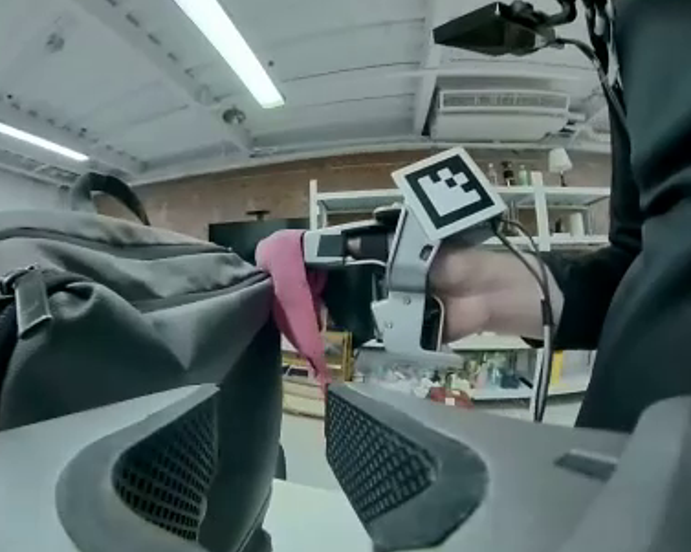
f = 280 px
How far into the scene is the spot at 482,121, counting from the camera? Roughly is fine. I'd say 256 centimetres.
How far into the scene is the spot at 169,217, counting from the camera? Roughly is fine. I'd say 339 centimetres.
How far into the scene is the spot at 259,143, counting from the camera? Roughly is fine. I'd say 329 centimetres.
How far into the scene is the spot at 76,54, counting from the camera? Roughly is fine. I'd say 116 centimetres.
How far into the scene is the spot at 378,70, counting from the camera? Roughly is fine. I'd say 215 centimetres.
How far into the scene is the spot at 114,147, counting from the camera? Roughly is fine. I'd say 280 centimetres.
